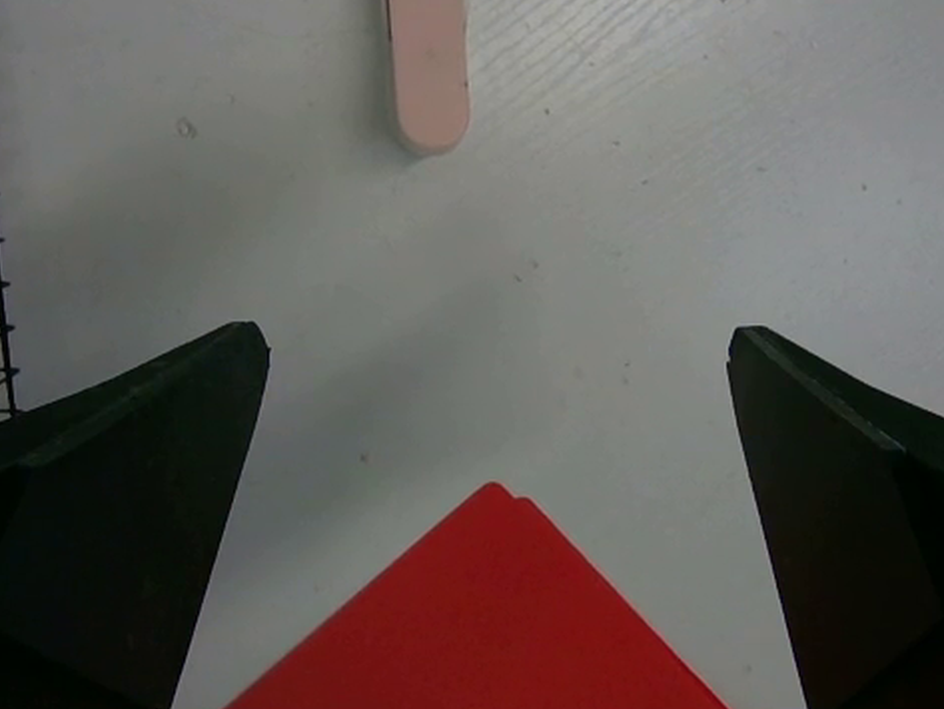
Which way, and how far, should the hand shift sideways to be centered on the red folder? 0.8 centimeters left
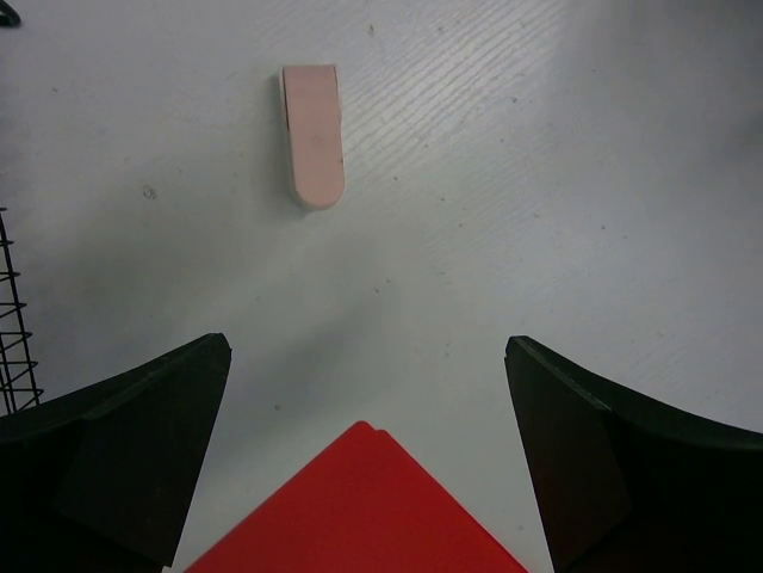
Which way, and how far, should the hand shift sideways to be centered on the red folder? 0.8 centimeters left
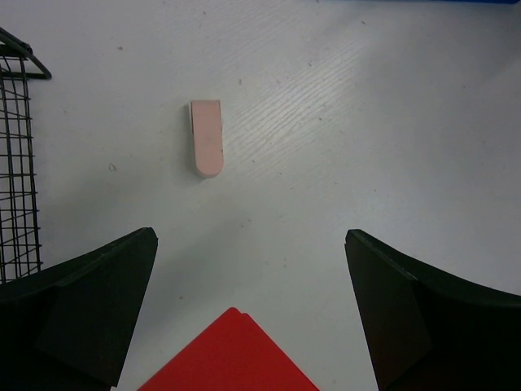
Which way, and how far, should the hand shift sideways to be centered on the red folder? 2.4 centimeters left
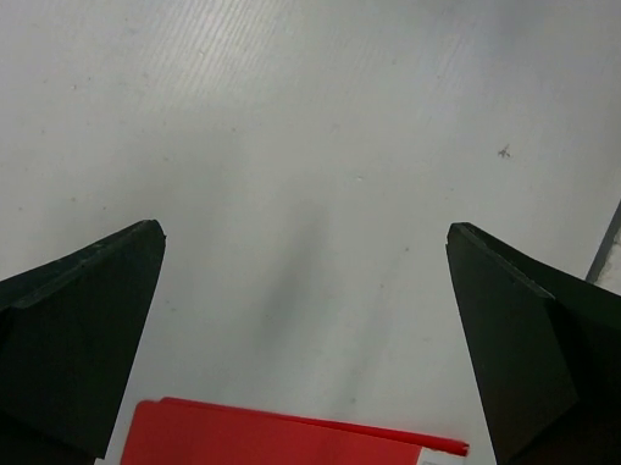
Which way, and how far, should the hand shift sideways to be centered on the red folder? 9.0 centimeters left
